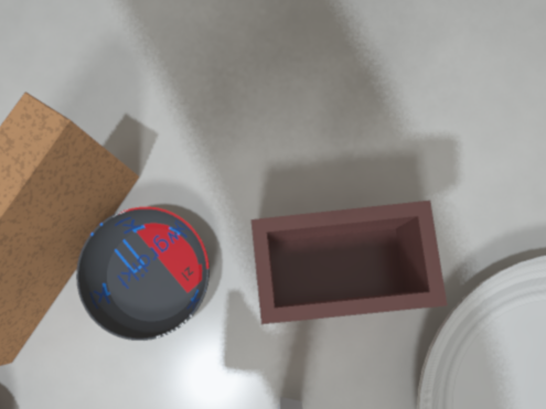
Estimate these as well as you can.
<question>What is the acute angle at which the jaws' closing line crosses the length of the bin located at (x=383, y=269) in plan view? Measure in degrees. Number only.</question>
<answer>7</answer>
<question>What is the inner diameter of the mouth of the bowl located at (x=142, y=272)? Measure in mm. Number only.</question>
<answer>80</answer>
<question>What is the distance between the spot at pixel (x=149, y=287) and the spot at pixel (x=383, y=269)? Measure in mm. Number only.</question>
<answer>154</answer>
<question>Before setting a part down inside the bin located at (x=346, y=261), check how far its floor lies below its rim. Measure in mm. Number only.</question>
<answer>46</answer>
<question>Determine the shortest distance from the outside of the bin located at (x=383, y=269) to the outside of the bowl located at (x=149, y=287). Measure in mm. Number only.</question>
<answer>30</answer>
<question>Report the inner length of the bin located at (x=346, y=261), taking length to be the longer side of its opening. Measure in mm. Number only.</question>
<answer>84</answer>
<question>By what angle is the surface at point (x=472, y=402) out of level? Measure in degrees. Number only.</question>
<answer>0</answer>
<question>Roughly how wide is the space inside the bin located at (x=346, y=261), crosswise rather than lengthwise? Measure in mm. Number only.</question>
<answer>42</answer>
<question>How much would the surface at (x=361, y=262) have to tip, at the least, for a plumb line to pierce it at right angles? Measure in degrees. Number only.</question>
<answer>0</answer>
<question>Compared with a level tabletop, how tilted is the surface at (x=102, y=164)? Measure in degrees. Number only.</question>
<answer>90</answer>
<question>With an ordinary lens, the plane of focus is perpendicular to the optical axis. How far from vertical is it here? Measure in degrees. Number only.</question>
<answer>78</answer>
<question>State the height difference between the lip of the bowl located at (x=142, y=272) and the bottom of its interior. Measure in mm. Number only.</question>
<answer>21</answer>
